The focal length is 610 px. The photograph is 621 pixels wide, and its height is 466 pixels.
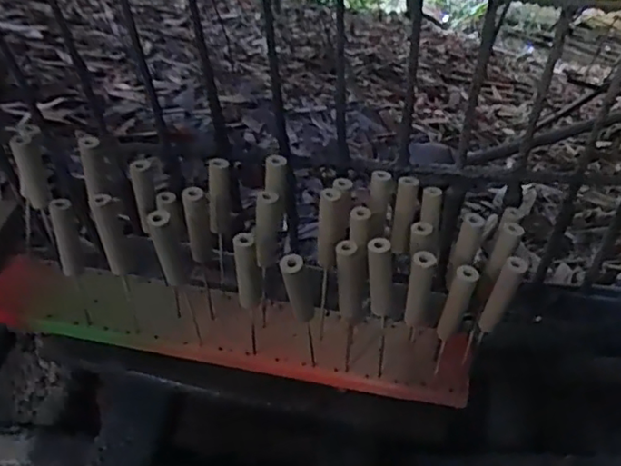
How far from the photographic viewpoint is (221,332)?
2.310ft

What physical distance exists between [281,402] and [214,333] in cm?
11.5

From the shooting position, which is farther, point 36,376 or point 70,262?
point 36,376

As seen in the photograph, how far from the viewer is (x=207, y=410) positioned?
25.95 inches

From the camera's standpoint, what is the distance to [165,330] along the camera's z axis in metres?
0.700

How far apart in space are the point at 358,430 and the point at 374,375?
0.195 ft

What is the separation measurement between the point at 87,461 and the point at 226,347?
0.626 ft

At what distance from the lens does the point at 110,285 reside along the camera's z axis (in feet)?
2.461

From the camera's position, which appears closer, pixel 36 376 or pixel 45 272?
pixel 45 272

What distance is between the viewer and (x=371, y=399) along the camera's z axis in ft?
2.101

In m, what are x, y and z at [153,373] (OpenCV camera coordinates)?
(-0.170, 0.156, 0.688)

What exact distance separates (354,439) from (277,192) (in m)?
0.269

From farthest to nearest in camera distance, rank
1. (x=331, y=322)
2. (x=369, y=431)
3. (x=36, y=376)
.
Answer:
1. (x=36, y=376)
2. (x=331, y=322)
3. (x=369, y=431)

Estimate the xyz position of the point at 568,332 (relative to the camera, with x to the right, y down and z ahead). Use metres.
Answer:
(0.353, 0.136, 0.797)

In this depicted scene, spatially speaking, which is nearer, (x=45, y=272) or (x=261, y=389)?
(x=261, y=389)

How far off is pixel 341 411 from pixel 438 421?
10.3 centimetres

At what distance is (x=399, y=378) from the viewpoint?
2.093 feet

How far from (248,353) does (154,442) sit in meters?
0.137

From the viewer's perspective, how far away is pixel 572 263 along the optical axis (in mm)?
2659

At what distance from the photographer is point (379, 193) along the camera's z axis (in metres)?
0.608

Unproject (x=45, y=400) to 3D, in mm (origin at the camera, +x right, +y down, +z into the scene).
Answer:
(-350, 225, 851)

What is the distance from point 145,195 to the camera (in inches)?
24.59

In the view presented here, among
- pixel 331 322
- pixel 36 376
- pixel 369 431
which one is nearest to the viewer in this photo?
pixel 369 431
